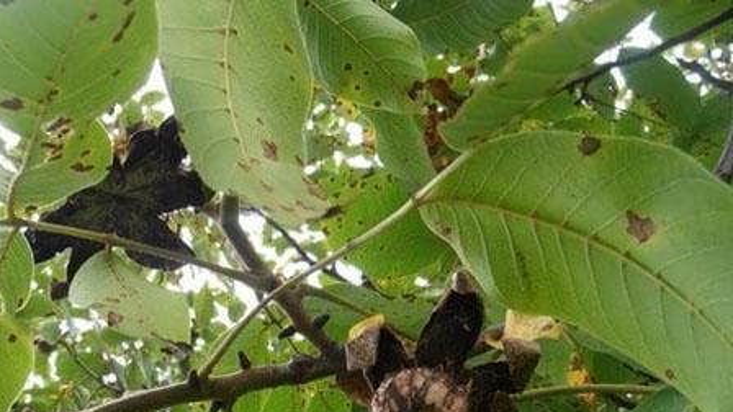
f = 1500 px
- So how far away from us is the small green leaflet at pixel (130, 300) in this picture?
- 51.8 centimetres
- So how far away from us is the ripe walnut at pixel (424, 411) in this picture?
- 46.4 centimetres
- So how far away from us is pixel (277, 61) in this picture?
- 43.3 centimetres
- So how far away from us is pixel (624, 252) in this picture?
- 39.0 centimetres
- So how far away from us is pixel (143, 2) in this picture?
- 39.2 centimetres
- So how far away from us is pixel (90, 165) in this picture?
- 44.8 centimetres
